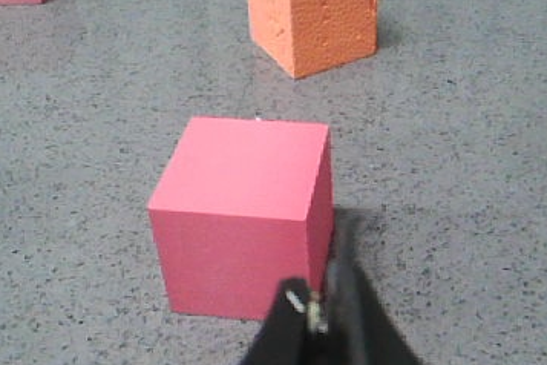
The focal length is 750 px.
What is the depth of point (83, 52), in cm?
50.1
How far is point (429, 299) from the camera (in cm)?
31.9
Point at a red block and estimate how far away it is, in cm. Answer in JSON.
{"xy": [242, 198], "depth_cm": 28.6}
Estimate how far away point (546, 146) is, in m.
0.40
